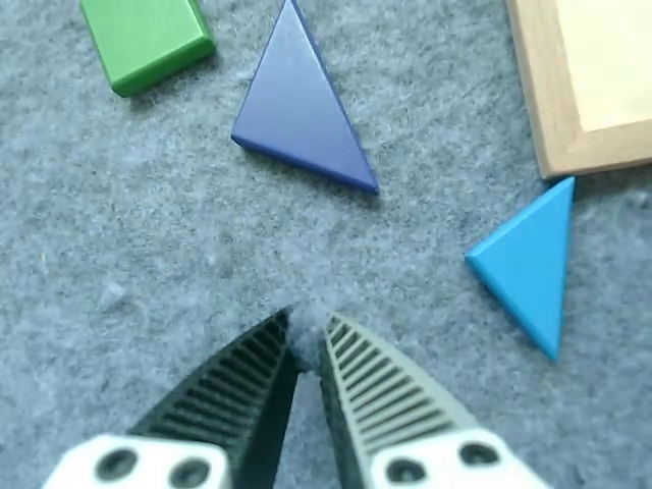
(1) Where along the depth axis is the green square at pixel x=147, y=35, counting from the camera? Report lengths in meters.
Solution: 0.142 m
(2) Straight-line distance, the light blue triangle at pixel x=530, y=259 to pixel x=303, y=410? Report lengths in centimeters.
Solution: 7.4 cm
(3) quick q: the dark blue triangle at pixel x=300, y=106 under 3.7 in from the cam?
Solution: no
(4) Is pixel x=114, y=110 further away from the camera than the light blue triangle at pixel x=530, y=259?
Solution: yes
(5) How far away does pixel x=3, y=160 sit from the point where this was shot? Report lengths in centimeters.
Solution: 15.7 cm
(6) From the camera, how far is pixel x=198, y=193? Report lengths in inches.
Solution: 5.7 in
